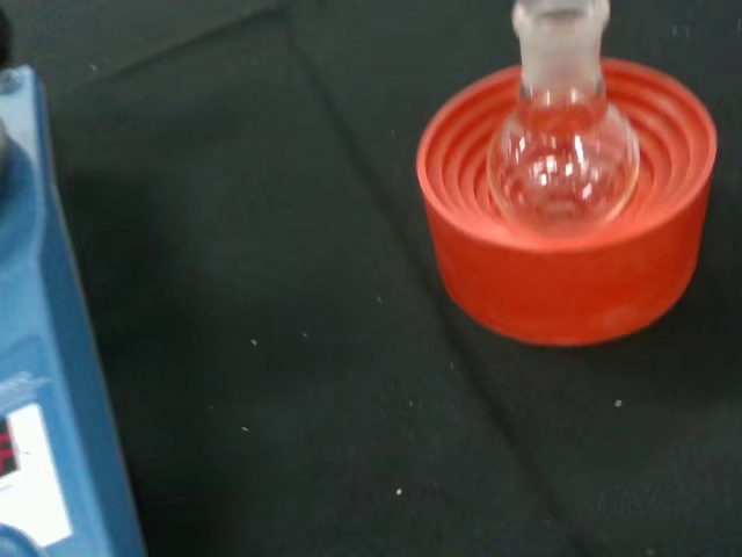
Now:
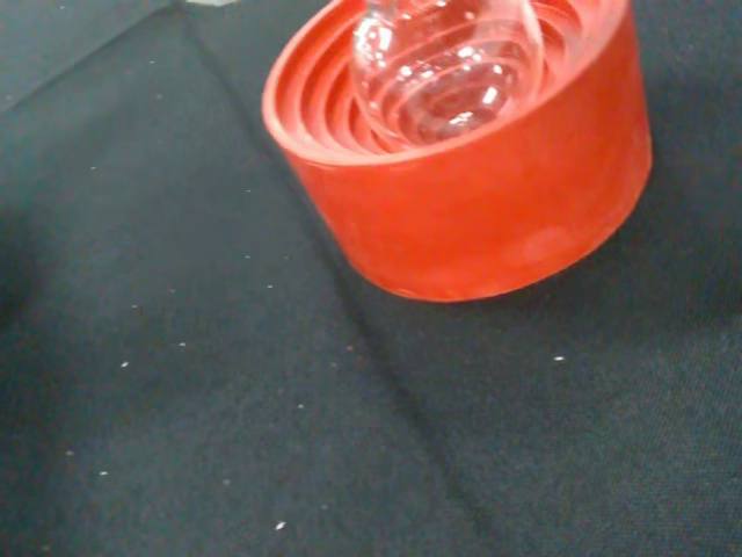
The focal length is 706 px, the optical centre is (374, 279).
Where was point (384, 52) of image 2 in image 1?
[520, 152]
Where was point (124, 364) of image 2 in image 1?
[254, 342]
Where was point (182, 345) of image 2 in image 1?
[305, 335]
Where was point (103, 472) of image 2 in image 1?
[244, 428]
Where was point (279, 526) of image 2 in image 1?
[398, 492]
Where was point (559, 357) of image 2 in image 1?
[618, 403]
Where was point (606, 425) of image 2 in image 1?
[651, 459]
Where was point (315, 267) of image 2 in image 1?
[419, 291]
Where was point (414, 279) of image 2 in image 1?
[512, 322]
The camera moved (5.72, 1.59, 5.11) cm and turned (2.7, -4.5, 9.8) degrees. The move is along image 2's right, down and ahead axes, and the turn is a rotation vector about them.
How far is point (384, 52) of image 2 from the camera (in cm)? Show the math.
In image 1: (520, 152)
Lens distortion: small
With the camera's turn undone = (520, 152) rotated by (-2.7, 4.5, -9.8) degrees = (556, 156)
Shift in x = 556 - 384 = 172 px
Pixels from centre = 556 - 374 = 182 px
Depth = (focal length × move right - pixels from centre × move ahead) / shift = (706 × 5.72 - 182 × 5.11) / 172 = (4038.32 - 930.02) / 172 = 3108.3 / 172 = 18.1 cm
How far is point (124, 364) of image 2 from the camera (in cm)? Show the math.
In image 1: (254, 342)
Lens distortion: small
With the camera's turn undone = (254, 342) rotated by (-2.7, 4.5, -9.8) degrees = (325, 390)
Shift in x = 325 - 124 = 201 px
Pixels from centre = 325 - 374 = -49 px
Depth = (focal length × move right - pixels from centre × move ahead) / shift = (706 × 5.72 - (-49) × 5.11) / 201 = (4038.32 - (-250.39)) / 201 = 4288.71 / 201 = 21.3 cm
